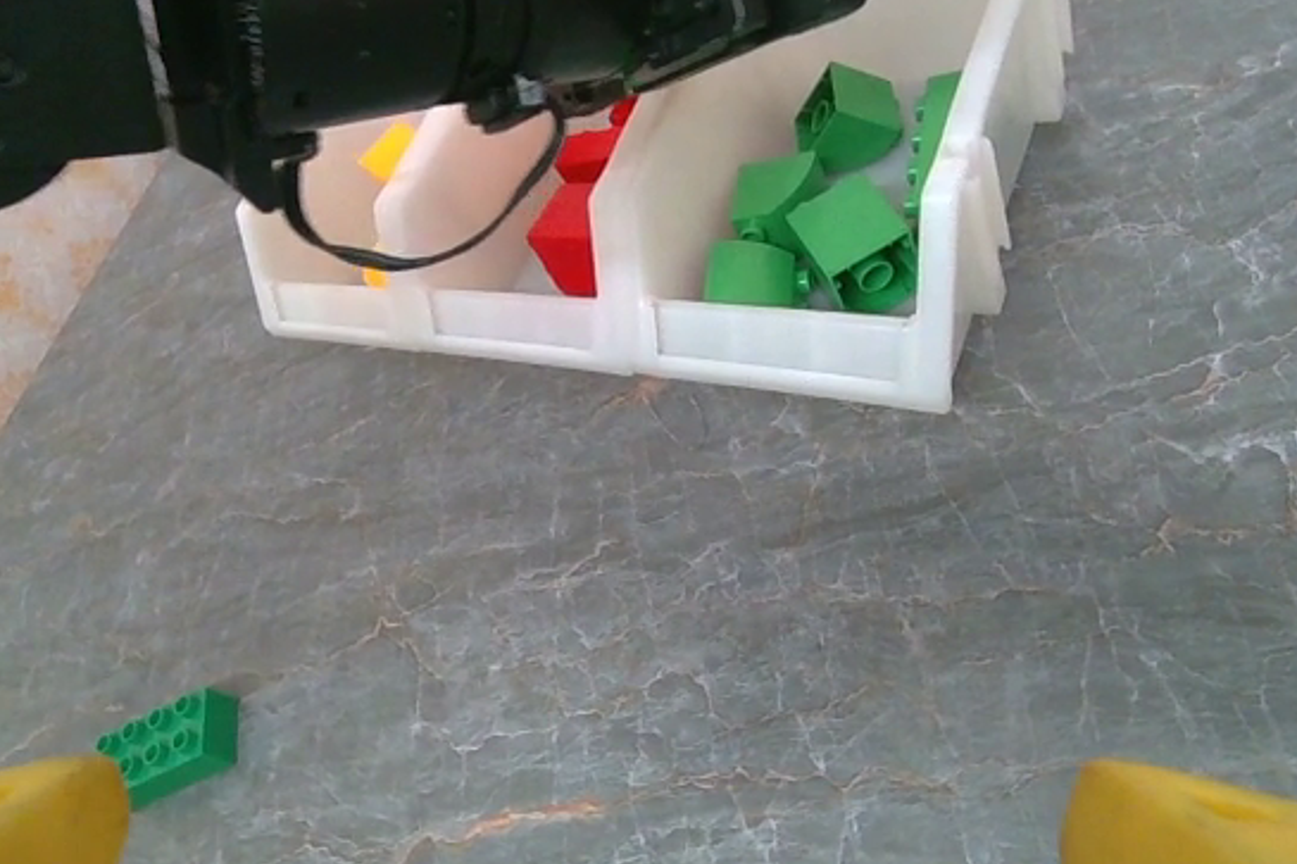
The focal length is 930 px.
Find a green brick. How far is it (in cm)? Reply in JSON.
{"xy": [772, 186], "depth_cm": 35.8}
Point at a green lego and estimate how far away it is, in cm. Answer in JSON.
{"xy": [182, 746], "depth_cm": 38.4}
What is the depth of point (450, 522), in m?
0.404
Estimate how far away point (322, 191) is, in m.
0.490
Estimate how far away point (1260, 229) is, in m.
0.294
